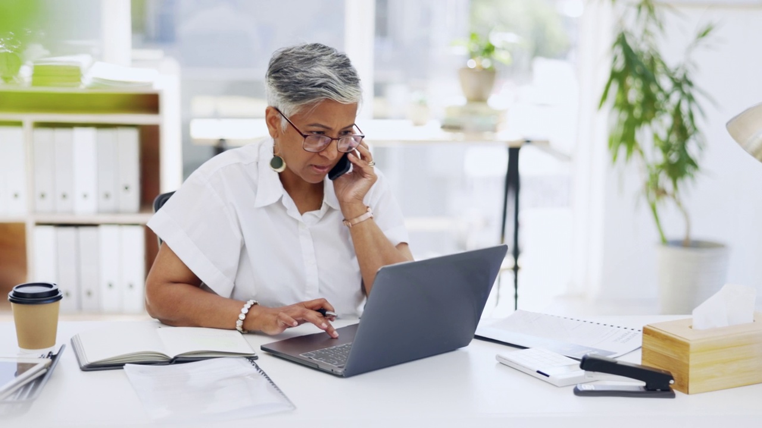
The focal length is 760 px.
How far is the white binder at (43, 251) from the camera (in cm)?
327.1
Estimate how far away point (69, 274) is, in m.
3.293
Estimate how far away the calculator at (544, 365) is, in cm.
137.1
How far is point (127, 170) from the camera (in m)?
3.289
